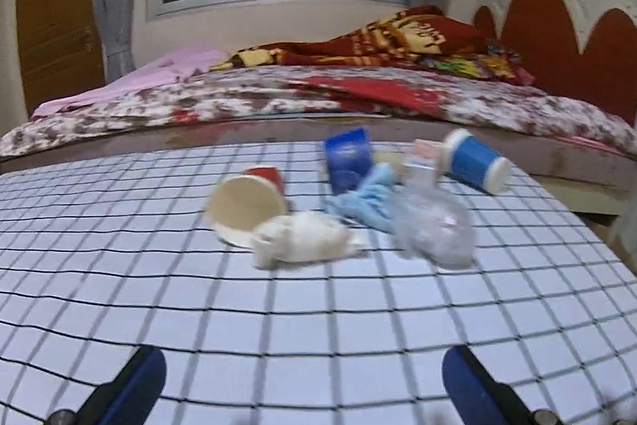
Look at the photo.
How wide is the blue tub @ 348,157, for grasping purposes? Report lengths in cm. Number only. 4.9
Estimate the camera's range to the blue cloth @ 368,201. Report lengths in cm. Number only. 31.8
What is the depth value of the red paper cup @ 249,201? Report lengths in cm. Number only. 28.4
i need the depth for the table @ 311,342
Report lengths in cm. Number only. 21.1
Which one is more distant from the lens: the crumpled white tissue @ 303,239 or the blue tub @ 348,157? blue tub
